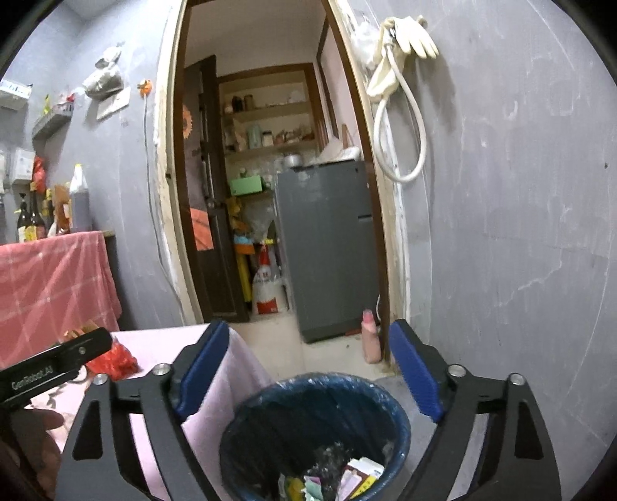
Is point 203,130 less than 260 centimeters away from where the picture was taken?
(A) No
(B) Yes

(B)

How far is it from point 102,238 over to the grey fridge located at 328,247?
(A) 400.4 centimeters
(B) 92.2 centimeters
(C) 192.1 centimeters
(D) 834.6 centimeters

(B)

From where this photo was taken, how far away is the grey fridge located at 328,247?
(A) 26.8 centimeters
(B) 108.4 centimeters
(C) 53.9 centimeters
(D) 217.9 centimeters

(B)

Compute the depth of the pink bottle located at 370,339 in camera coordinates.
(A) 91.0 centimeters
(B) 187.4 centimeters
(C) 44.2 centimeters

(A)

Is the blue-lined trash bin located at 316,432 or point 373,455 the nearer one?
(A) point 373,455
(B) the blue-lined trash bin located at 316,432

(A)

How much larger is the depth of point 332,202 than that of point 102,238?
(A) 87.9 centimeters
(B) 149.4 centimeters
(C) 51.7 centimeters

(C)

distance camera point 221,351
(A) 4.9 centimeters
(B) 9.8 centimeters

(B)

